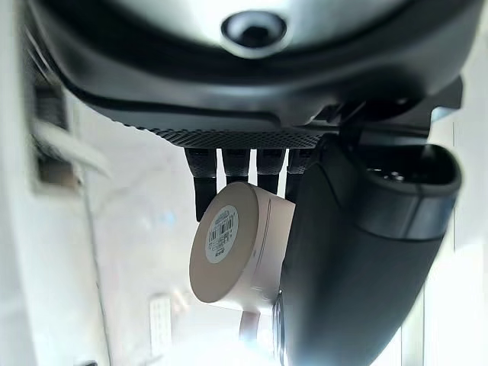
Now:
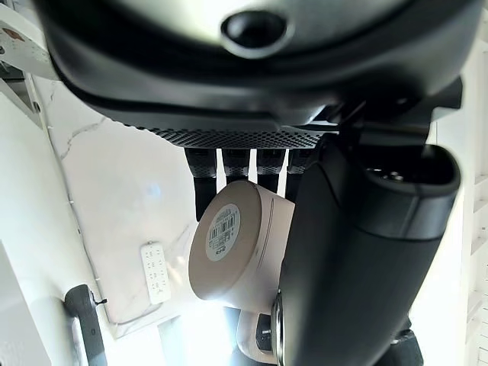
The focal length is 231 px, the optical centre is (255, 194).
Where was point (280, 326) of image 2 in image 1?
on the gripper
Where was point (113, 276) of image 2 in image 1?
[121, 325]
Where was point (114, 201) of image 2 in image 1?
[132, 254]
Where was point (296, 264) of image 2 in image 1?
on the gripper
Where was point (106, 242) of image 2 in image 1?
[119, 291]
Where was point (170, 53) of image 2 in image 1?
on the gripper
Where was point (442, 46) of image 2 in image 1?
on the gripper
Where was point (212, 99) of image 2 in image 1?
on the gripper
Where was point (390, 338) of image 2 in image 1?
on the gripper
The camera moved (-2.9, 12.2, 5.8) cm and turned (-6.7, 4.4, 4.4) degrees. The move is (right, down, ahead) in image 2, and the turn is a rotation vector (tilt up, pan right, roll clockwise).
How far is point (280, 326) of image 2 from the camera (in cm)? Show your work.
In image 1: it moves with the camera, so can't triangulate
Depth by eye ~ 8.8 cm
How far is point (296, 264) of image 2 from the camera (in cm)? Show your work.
In image 1: it moves with the camera, so can't triangulate
Depth by eye ~ 7.4 cm
